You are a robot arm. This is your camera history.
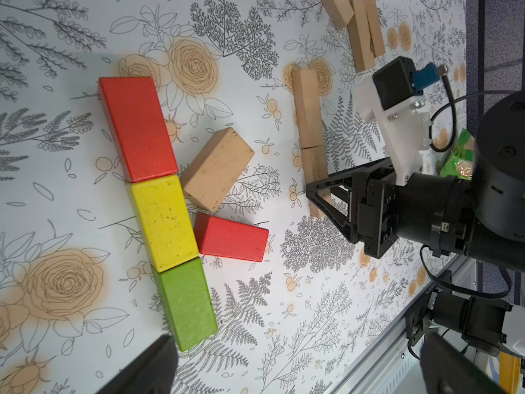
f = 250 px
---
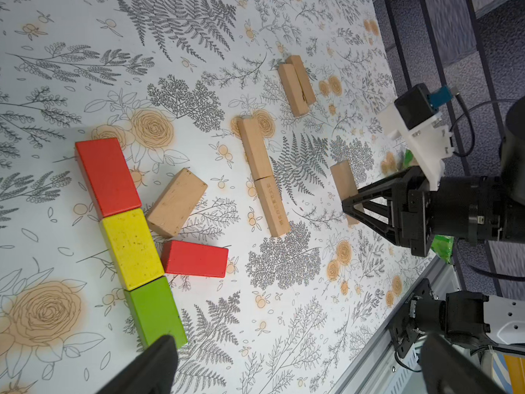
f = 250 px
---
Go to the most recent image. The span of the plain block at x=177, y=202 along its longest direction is 6.2 cm.
